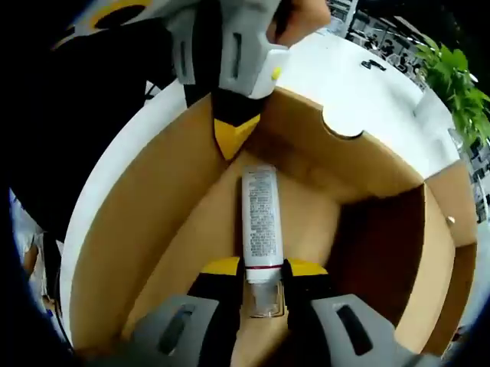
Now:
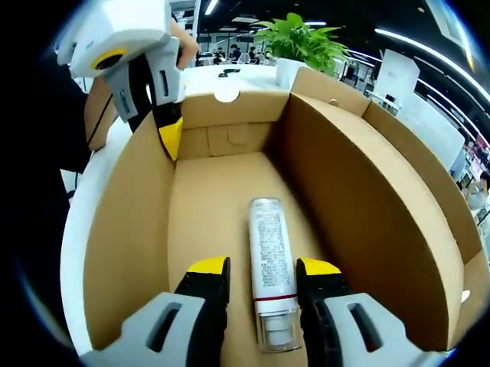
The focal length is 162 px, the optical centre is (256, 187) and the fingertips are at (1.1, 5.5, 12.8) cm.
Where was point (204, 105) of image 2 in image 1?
[298, 117]
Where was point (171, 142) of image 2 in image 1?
[227, 143]
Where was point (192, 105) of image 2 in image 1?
[282, 106]
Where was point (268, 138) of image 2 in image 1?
[356, 200]
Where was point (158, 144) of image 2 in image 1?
[209, 137]
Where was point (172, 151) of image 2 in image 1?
[227, 152]
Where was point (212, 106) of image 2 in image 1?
[309, 124]
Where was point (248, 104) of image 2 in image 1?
[361, 158]
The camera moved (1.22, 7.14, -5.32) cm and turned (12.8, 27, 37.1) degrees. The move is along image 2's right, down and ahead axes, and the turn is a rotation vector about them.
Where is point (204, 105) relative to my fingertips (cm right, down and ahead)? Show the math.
Same point in image 1: (298, 117)
Lens distortion: too large to triangulate
Depth by eye: about 15.3 cm
Right of the camera: about -5.7 cm
Down from the camera: about -8.8 cm
Offset = (right, down, depth) - fingertips = (-5.7, -8.8, 15.3) - (1.1, 5.5, 12.8) = (-6.8, -14.3, 2.5) cm
Is that point where the fingertips would close? no
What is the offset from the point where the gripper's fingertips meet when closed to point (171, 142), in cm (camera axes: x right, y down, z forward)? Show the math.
Same point in image 1: (227, 143)
Lens distortion: significant, but it mostly cancels in the depth
Corrected for the turn = (227, 143) rotated by (-12.8, -27, -37.1) degrees = (125, 233)
Parallax in y = 233 - 142 = 91 px
Pixels from centre = 233 - 187 = 46 px
Depth = (focal length * move down - pixels from centre * move ahead) / parallax = (162 * 7.14 - 46 * (-5.32)) / 91 = (1156.68 - (-244.72)) / 91 = 1401.4 / 91 = 15.4 cm
Right of the camera: about -9.3 cm
Down from the camera: about -4.9 cm
Offset = (right, down, depth) - fingertips = (-9.3, -4.9, 15.4) - (1.1, 5.5, 12.8) = (-10.4, -10.4, 2.6) cm
Is that point where the fingertips would close? no
